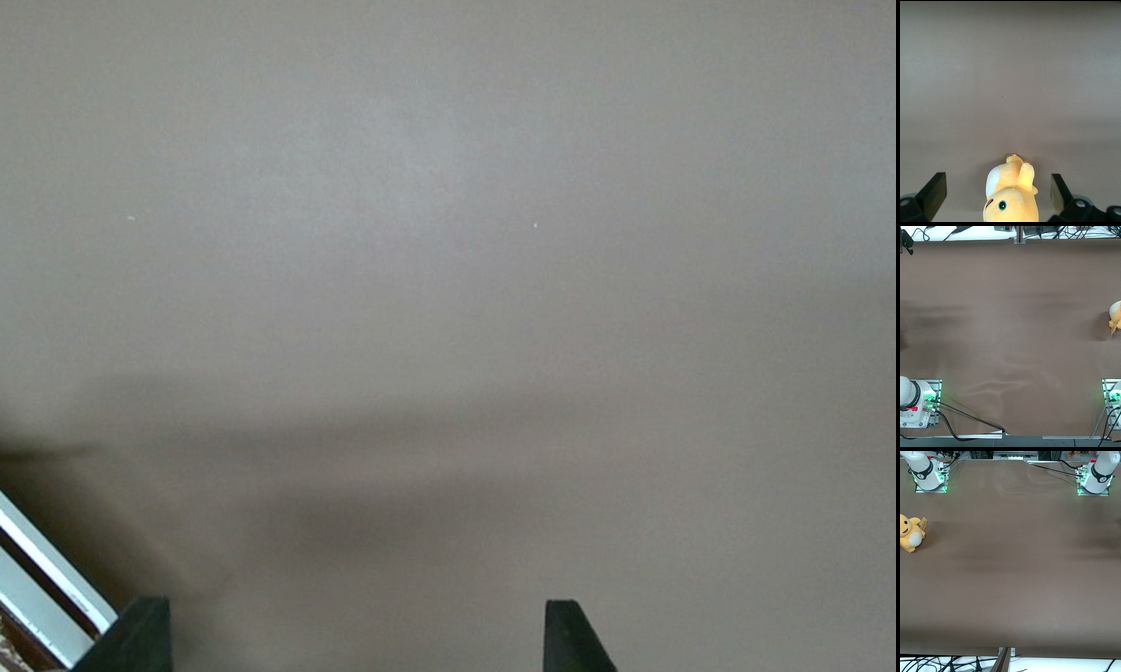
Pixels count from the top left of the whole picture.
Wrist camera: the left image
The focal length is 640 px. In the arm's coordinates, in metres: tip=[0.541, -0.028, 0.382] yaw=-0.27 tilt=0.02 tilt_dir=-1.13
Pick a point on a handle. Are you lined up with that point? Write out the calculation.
Handle: at (11, 547)
Spot straight below the gripper: (376, 354)
Error right in the picture: about -0.231 m
Error up in the picture: about -0.098 m
Picture right, in the arm's axes = (cos(yaw), sin(yaw)) = (cos(-0.27), sin(-0.27)) = (0.964, -0.267)
Picture up, in the arm's axes = (-sin(yaw), cos(yaw)) = (0.267, 0.964)
Move = error right * picture right + error up * picture up = -0.231 * (0.964, -0.267) + (-0.098) * (0.267, 0.964) = (-0.249, -0.033) m
Goal = tip + move = (0.541, -0.028) + (-0.249, -0.033) = (0.292, -0.061) m
Length of the move = sqrt((-0.249)^2 + (-0.033)^2) = 0.251 m
Lined up (within 0.02 m)? 0.251 >= 0.02, so no
